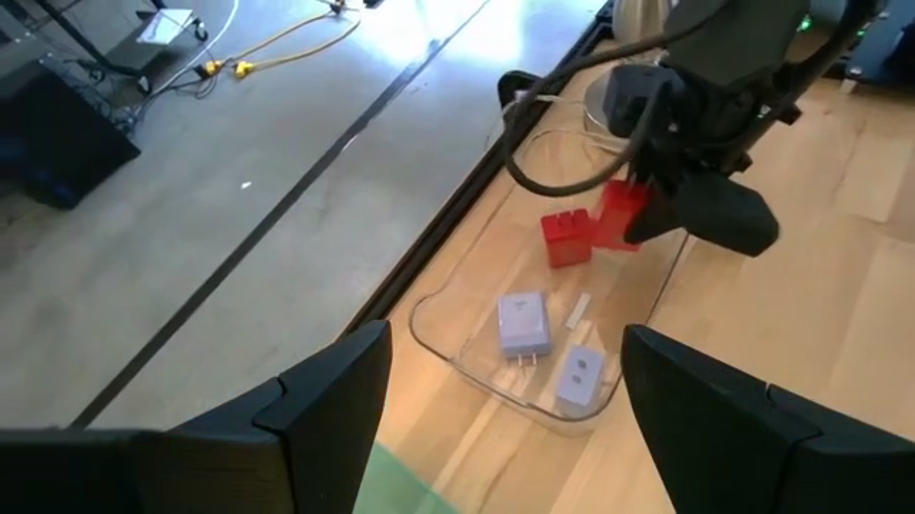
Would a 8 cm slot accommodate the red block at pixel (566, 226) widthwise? yes
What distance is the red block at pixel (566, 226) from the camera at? around 0.446 m
